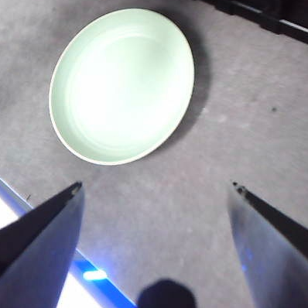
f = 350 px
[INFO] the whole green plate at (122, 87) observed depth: 44.8 cm.
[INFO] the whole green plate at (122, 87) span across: 19.9 cm.
